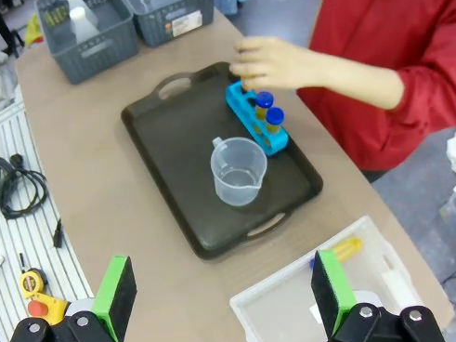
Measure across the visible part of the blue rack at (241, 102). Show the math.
Actual size ≈ 17.6 cm
Edges: (229, 86), (282, 149)
Size in the image = √((282 − 229)² + (149 − 86)²) = 82 px
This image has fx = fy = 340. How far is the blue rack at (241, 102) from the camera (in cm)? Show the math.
Depth = focal length × actual size / size in the image = 340 × 17.6 / 82 = 73.0 cm
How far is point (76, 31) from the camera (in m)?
0.772
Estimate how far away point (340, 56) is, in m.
0.650
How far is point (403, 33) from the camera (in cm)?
50.5
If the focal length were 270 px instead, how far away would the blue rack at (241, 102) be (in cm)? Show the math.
Depth = focal length × actual size / size in the image = 270 × 17.6 / 82 = 58.0 cm
